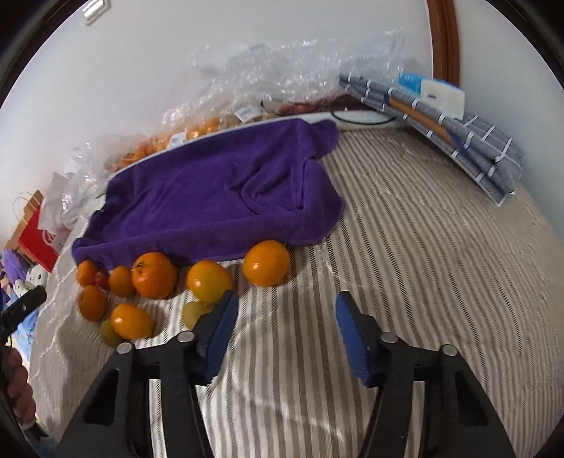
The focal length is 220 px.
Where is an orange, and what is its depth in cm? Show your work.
Position in the image: (267, 261)
Endpoints: (256, 284), (277, 241)
Span in the image = sqrt((277 - 256)^2 + (284 - 241)^2) = 48 px
Physical span ≈ 3.5 cm
Depth = focal length * physical span / span in the image = 220 * 3.5 / 48 = 16.0 cm
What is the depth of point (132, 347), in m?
0.061
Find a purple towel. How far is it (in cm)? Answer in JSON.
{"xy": [210, 197], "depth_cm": 24.4}
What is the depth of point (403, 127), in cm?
28.2
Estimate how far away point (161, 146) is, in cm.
39.1
